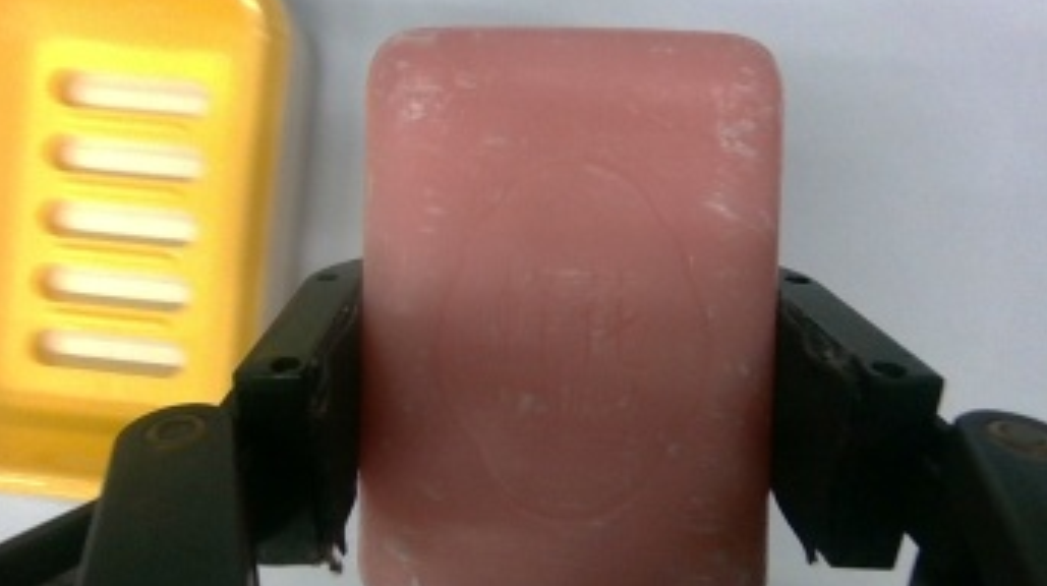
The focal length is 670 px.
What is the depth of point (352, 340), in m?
0.081
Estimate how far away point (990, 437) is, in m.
0.064
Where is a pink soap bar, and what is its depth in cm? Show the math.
Position in the image: (572, 328)
Opposite edges: (364, 326), (772, 337)
Span in the image = √((772 − 364)² + (337 − 326)²) = 408 px
Real span ≈ 4.8 cm
Distance = focal length × real span ÷ span in the image = 670 × 4.8 ÷ 408 = 7.9 cm
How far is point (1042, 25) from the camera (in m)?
0.181
